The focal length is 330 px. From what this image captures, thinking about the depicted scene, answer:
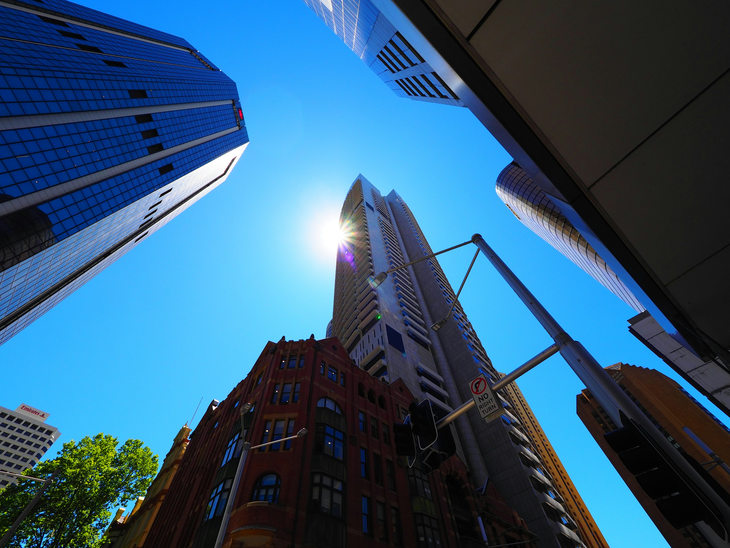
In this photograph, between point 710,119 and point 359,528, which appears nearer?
point 710,119

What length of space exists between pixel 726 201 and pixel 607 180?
55.7 inches

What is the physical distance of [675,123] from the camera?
3744 mm

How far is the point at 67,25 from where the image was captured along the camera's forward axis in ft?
261

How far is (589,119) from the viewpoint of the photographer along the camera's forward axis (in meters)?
3.99

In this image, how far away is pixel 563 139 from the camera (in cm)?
428

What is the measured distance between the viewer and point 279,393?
28766mm

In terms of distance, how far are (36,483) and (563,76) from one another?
5793 cm

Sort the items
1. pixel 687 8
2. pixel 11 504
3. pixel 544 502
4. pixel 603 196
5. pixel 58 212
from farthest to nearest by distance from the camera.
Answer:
pixel 58 212, pixel 544 502, pixel 11 504, pixel 603 196, pixel 687 8

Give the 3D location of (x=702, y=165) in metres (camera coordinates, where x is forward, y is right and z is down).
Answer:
(3.96, 4.11, -1.32)

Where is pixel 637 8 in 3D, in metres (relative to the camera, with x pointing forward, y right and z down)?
(3.36, 2.82, -2.74)

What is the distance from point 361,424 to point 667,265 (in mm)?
30361

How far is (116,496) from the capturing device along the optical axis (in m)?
37.7

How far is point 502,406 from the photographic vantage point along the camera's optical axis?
6094mm

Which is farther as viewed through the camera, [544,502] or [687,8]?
[544,502]

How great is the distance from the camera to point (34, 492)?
114 feet

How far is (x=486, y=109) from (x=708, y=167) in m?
2.75

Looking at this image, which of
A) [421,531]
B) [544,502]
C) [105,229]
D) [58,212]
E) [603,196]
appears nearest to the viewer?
[603,196]

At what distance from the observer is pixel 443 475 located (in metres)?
33.8

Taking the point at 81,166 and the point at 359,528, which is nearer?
the point at 359,528

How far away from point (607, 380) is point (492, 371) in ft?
264

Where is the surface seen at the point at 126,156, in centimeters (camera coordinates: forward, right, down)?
(7525, -5501, -2703)

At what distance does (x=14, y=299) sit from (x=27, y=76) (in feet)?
124
